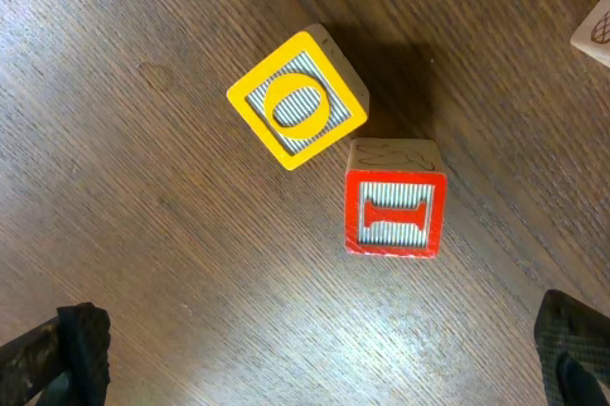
TCP vertical move in camera frame for the yellow block at <318, 72> = up
lateral move to align with the yellow block at <318, 72> = 0.3cm right
